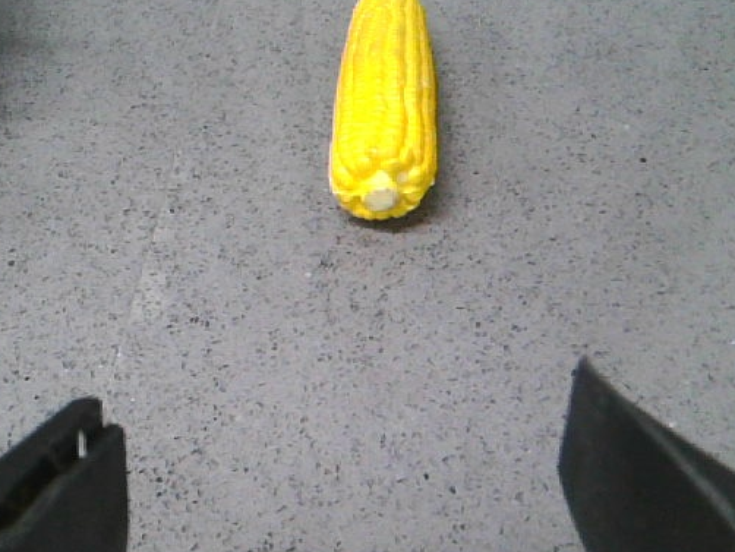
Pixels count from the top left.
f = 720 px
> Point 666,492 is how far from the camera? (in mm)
87 millimetres.
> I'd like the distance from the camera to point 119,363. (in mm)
297 millimetres.
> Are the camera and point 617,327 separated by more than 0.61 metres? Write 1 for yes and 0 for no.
0
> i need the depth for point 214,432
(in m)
0.280 metres.
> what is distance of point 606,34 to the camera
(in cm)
43.4 centimetres.
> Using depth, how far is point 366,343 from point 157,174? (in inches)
5.7 inches.
